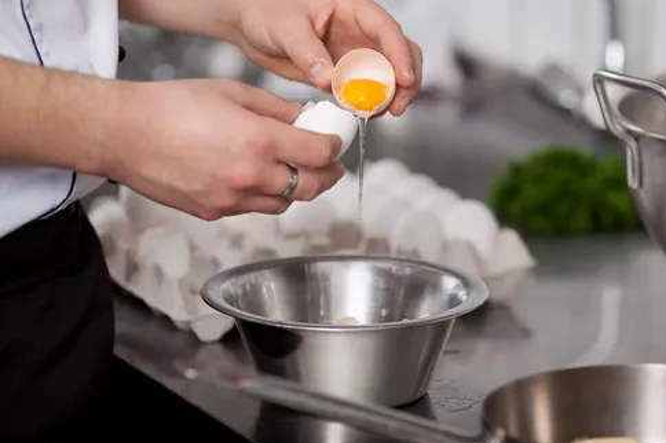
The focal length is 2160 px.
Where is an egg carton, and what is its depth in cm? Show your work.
Position in the image: (313, 226)
Opposite edges: (106, 255), (511, 230)
Span in the image = √((511 - 106)² + (255 - 230)²) = 406 px
Actual span ≈ 32.9 cm
Distance from the camera = focal length × actual span / span in the image = 2160 × 32.9 / 406 = 175.0 cm
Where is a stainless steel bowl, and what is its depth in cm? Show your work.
Position in the image: (335, 295)
Opposite edges: (205, 300), (478, 306)
Span in the image = √((478 - 205)² + (306 - 300)²) = 273 px
Actual span ≈ 18.9 cm
Distance from the camera = focal length × actual span / span in the image = 2160 × 18.9 / 273 = 149.5 cm
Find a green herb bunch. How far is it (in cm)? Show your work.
Position in the image: (564, 194)
Opposite edges: (490, 191), (630, 198)
Span in the image = √((630 - 490)² + (198 - 191)²) = 140 px
Actual span ≈ 12.9 cm
Distance from the camera = focal length × actual span / span in the image = 2160 × 12.9 / 140 = 199.0 cm
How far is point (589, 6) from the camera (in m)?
2.471
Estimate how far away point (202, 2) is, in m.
1.645
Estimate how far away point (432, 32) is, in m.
2.623
